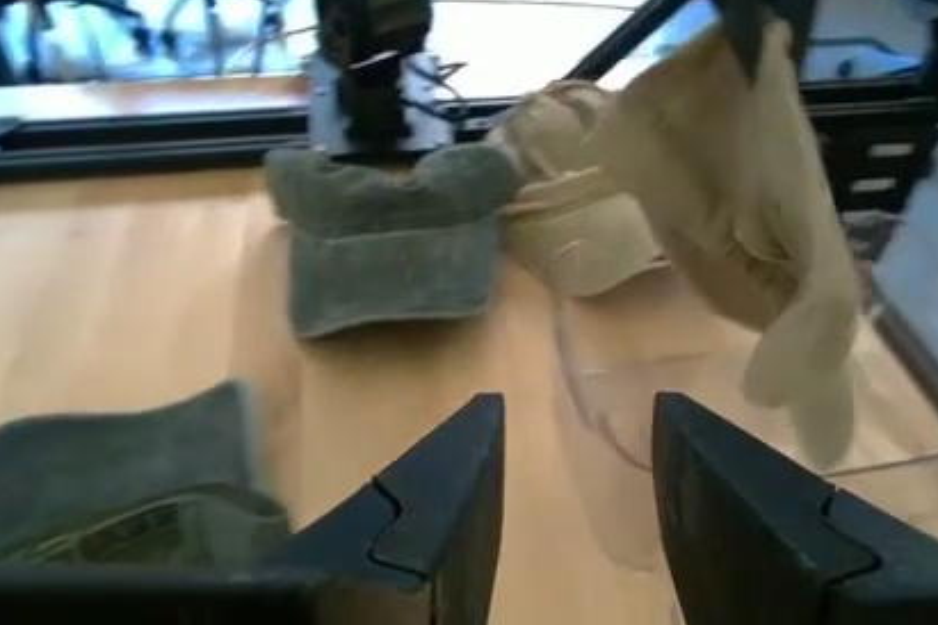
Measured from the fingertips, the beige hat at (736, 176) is two hundred forty-six millimetres away.
